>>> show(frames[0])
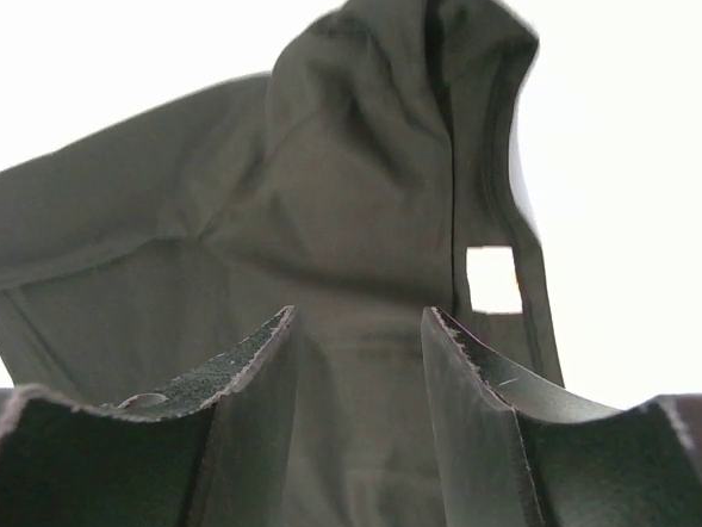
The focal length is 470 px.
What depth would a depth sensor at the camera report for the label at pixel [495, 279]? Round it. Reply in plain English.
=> Maybe 24 cm.
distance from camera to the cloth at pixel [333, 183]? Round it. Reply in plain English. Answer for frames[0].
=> About 25 cm from the camera.
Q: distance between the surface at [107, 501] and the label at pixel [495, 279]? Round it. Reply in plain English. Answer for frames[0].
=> roughly 22 cm
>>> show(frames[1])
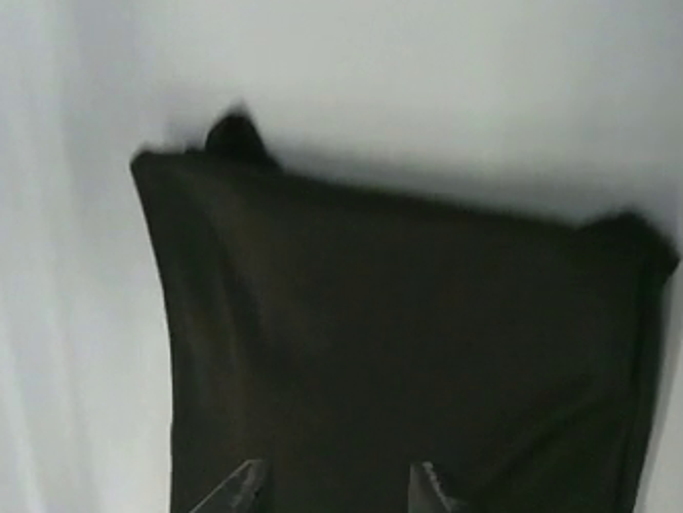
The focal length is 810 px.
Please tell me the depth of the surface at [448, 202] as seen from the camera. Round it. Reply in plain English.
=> Roughly 27 cm.
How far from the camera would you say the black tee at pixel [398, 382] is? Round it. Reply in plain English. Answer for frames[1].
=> I'd estimate 29 cm.
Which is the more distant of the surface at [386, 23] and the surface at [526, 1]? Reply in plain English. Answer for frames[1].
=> the surface at [386, 23]
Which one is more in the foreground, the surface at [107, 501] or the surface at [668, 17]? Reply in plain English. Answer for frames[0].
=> The surface at [107, 501] is closest.
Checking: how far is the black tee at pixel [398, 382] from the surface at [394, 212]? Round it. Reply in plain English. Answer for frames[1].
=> Somewhere around 6 cm.
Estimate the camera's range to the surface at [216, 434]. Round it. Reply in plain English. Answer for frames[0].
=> Approximately 6 cm.
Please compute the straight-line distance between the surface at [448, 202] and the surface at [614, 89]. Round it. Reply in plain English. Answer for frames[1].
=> Estimated: 7 cm.
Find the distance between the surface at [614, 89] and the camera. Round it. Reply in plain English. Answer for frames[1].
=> Looks like 23 cm.
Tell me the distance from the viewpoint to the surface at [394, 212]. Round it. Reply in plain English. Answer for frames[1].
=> It's roughly 28 cm from the lens.
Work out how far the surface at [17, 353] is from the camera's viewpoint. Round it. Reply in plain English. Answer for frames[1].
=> That's 61 cm.
